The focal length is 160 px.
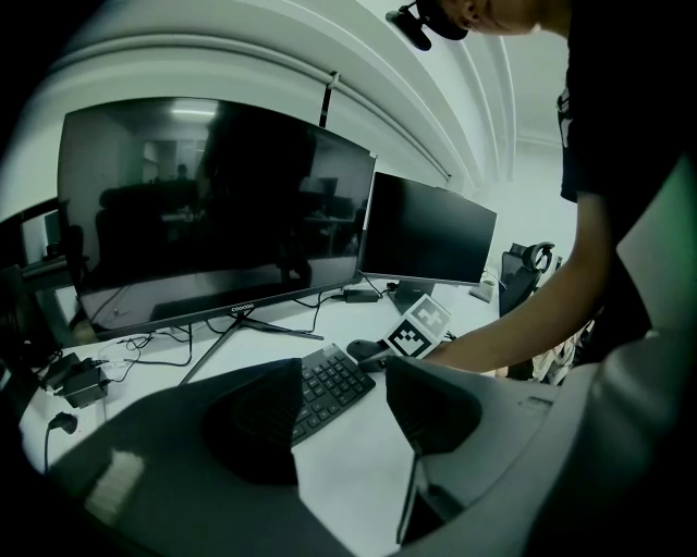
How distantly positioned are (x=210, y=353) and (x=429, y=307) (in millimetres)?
435

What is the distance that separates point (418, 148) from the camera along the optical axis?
109.1 cm

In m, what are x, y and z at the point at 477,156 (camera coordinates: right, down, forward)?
(1.551, -1.452, 1.382)

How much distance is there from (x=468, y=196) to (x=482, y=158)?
1.959 ft

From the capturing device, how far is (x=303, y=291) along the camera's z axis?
385 mm

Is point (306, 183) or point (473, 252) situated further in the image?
point (473, 252)

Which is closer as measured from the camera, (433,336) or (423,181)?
(433,336)

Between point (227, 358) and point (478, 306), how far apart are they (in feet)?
3.319

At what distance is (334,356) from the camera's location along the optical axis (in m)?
0.331

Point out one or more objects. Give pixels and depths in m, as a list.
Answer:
- wide monitor (207, 207): 0.194 m
- keyboard (328, 387): 0.259 m
- smaller monitor (426, 229): 0.496 m

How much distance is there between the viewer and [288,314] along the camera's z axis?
46.9 centimetres

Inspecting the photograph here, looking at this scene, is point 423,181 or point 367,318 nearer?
point 367,318

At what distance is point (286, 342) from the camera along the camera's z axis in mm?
367

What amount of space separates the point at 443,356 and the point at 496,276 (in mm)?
1873

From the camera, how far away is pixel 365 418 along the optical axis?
0.223 meters

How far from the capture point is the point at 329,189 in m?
0.325

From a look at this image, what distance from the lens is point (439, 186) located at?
1.564 metres

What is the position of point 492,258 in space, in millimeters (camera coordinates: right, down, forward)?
(2254, -296, 2055)
